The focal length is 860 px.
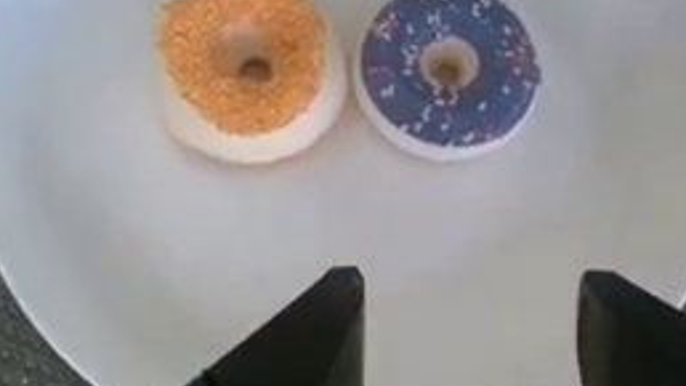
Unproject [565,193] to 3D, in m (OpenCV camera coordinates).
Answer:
(0.061, 0.000, 0.233)

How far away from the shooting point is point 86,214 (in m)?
0.225

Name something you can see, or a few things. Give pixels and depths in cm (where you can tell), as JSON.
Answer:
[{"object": "purple donut", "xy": [450, 70], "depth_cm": 23.2}, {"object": "orange donut", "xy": [253, 70], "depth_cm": 21.9}, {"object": "white plate", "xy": [562, 302]}]

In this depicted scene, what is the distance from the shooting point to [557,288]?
0.222 meters

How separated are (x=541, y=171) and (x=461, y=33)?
0.145ft

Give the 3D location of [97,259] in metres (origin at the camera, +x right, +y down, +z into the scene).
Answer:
(-0.061, 0.016, 0.219)

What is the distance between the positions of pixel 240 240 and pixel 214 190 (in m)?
0.016

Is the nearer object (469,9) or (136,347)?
(136,347)

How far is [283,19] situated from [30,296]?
3.58 inches

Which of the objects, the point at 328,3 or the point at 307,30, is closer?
the point at 307,30

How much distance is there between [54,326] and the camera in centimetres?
20.0

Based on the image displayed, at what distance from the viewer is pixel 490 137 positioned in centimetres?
22.1

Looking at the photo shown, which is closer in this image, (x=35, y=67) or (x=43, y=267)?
(x=43, y=267)

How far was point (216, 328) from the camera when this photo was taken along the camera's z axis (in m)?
0.217

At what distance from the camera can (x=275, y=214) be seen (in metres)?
0.230

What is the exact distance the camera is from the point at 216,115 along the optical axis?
0.714 feet

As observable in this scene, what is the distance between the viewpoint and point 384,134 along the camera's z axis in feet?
0.779

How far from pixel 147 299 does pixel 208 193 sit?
0.033 metres
